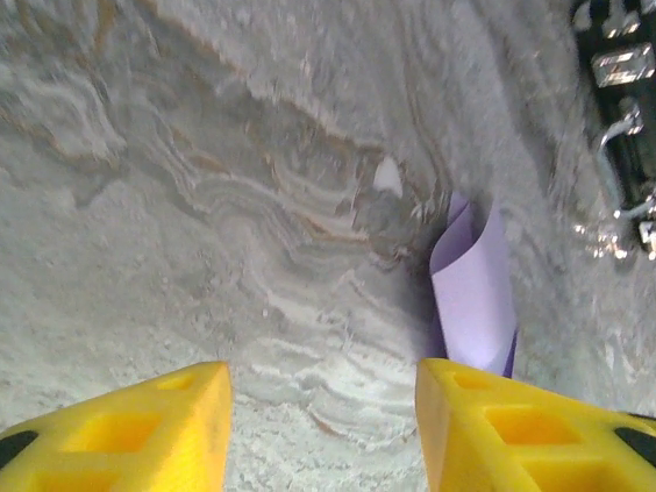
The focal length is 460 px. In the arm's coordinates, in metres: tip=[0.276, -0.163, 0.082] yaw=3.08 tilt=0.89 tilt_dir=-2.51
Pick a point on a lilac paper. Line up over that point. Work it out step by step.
Lilac paper: at (476, 337)
Going straight down, the gripper lands at: (172, 336)
Offset right in the picture ≈ 0.162 m
Offset up in the picture ≈ -0.021 m
Picture right, in the arm's axes = (cos(yaw), sin(yaw)) = (cos(3.08), sin(3.08)) = (-0.998, 0.062)
Picture up, in the arm's axes = (-sin(yaw), cos(yaw)) = (-0.062, -0.998)
Move = offset right × picture right + offset up × picture up = 0.162 × (-0.998, 0.062) + (-0.021) × (-0.062, -0.998) = (-0.160, 0.031) m
New position = tip + move = (0.276, -0.163) + (-0.160, 0.031) = (0.116, -0.132) m
Distance to move = √((-0.160)² + 0.031²) = 0.163 m
Lined up already (within 0.02 m)? 0.163 ≥ 0.02, so no
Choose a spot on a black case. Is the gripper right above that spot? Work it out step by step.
Black case: at (628, 9)
Going straight down, the gripper lands at: (172, 336)
Offset right in the picture ≈ 0.337 m
Offset up in the picture ≈ 0.207 m
Picture right, in the arm's axes = (cos(yaw), sin(yaw)) = (cos(3.08), sin(3.08)) = (-0.998, 0.062)
Picture up, in the arm's axes = (-sin(yaw), cos(yaw)) = (-0.062, -0.998)
Move = offset right × picture right + offset up × picture up = 0.337 × (-0.998, 0.062) + 0.207 × (-0.062, -0.998) = (-0.349, -0.186) m
New position = tip + move = (0.276, -0.163) + (-0.349, -0.186) = (-0.073, -0.349) m
Distance to move = √((-0.349)² + (-0.186)²) = 0.395 m
Lined up (within 0.02 m)? 0.395 ≥ 0.02, so no
